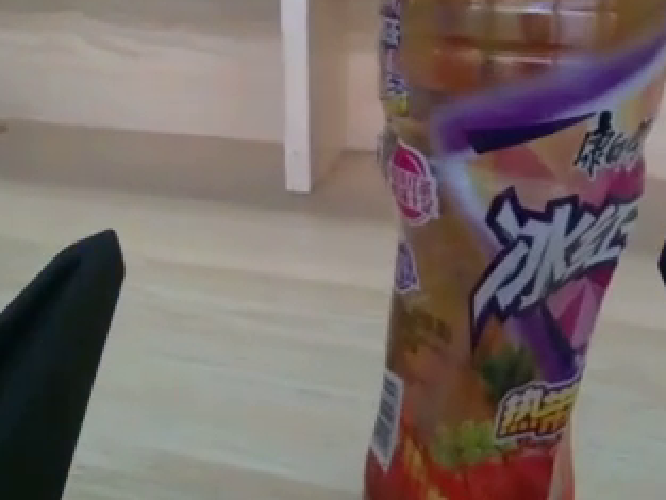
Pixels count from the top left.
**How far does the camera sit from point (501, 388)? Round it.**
0.16 m

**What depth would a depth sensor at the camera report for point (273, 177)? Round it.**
0.54 m

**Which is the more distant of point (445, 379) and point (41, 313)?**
Point (445, 379)

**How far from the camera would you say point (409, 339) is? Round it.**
0.17 m

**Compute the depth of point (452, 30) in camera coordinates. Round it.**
0.13 m

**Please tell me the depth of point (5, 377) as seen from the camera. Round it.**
0.09 m

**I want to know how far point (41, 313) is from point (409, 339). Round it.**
0.10 m

